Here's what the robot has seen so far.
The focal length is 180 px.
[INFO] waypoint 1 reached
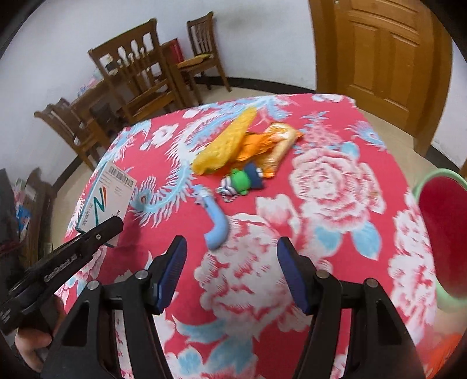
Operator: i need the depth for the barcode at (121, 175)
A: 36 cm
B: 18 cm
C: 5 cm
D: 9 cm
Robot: B
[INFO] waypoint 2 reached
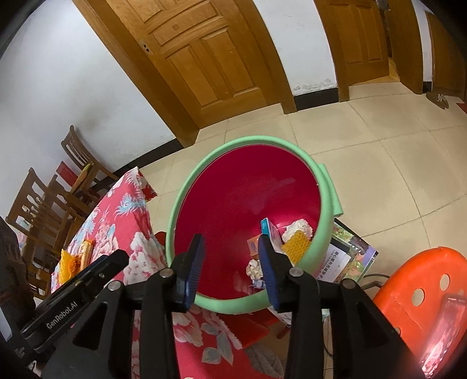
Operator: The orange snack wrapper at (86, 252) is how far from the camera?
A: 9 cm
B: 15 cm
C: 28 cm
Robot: C
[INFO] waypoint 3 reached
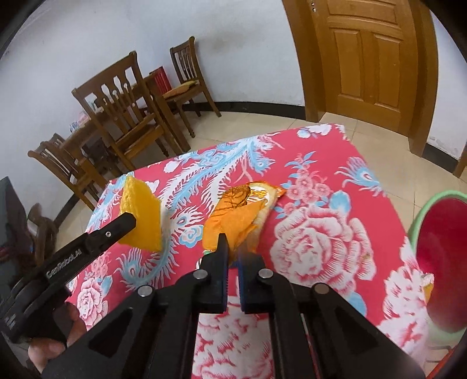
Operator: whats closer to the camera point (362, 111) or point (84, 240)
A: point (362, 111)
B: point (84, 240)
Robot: B
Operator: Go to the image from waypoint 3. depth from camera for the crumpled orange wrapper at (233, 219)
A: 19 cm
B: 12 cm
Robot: B
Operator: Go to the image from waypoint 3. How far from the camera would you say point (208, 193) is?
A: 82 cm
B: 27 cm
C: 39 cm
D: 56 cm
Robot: B
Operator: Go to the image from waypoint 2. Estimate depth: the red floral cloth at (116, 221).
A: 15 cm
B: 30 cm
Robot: B
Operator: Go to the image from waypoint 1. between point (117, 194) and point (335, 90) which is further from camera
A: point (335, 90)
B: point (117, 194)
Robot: A
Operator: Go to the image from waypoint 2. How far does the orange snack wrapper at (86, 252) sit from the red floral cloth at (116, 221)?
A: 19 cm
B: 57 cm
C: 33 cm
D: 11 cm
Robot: D
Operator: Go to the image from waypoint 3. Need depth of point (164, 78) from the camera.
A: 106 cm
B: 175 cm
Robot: B
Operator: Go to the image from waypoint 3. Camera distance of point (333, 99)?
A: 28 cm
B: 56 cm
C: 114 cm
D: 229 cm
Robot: C
